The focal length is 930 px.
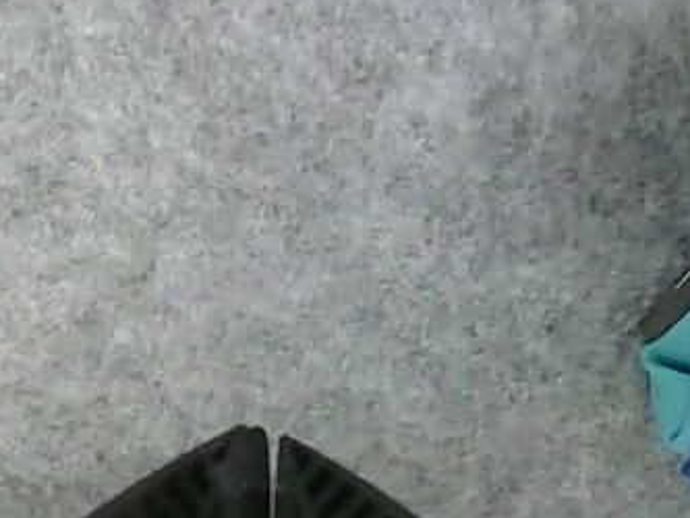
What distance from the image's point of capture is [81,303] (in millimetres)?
226

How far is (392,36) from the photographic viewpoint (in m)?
0.21

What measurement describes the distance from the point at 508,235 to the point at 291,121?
59mm

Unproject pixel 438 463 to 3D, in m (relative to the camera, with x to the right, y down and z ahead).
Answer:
(0.024, 0.053, 0.240)

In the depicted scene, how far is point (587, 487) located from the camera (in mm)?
245

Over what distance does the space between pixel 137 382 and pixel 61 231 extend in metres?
0.04

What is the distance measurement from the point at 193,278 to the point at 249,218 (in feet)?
0.07

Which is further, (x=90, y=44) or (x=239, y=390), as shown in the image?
(x=239, y=390)

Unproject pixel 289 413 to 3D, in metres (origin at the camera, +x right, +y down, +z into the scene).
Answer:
(-0.014, 0.039, 0.235)

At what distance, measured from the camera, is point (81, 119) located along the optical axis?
0.21 meters

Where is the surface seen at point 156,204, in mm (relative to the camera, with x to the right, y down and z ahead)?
(-45, -13, 221)

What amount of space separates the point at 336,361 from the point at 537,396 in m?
0.05

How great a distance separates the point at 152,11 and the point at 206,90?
0.02 metres

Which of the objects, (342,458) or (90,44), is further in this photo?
(342,458)

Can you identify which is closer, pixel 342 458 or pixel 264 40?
pixel 264 40

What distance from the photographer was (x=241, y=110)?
21.6 cm

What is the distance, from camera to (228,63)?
0.21m

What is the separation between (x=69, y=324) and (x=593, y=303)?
0.424 ft

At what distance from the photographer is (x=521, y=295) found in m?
0.23

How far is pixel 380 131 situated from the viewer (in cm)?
21.9

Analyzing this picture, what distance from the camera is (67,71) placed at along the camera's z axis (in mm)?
212
